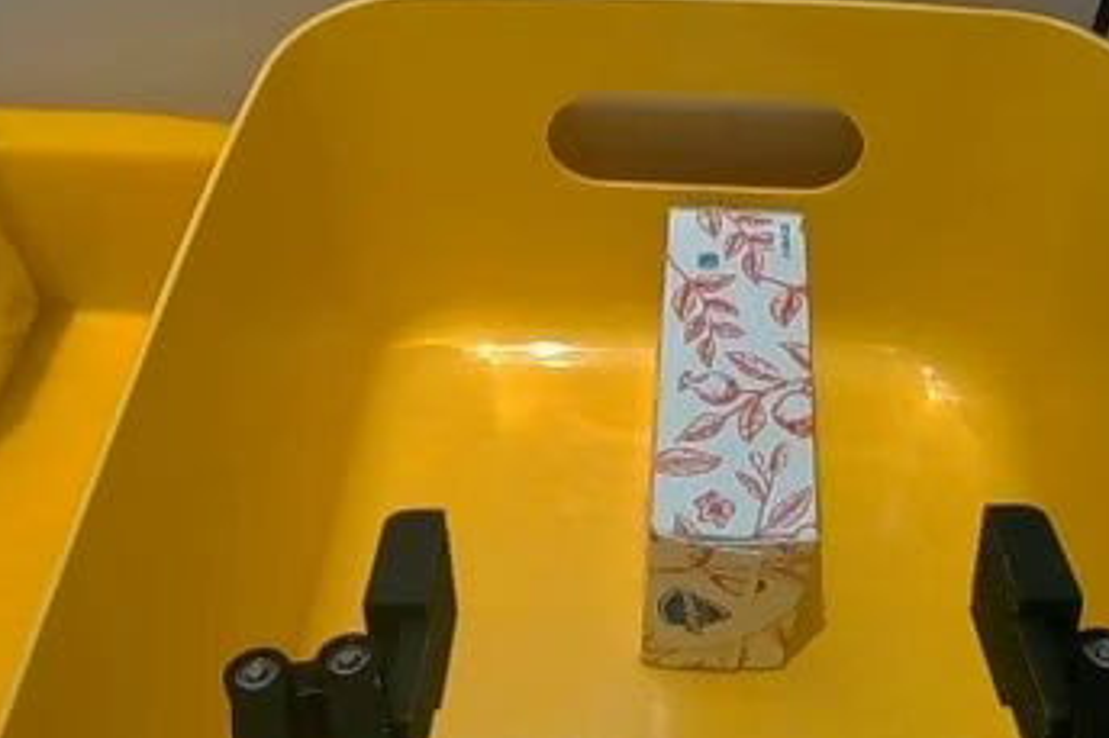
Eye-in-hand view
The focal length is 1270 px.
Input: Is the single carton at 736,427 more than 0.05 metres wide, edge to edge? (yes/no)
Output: no
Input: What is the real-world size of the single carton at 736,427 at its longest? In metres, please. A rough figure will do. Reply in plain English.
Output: 0.11 metres end to end.
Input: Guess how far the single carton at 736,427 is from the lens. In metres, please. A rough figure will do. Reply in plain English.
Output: Depth: 0.28 metres.
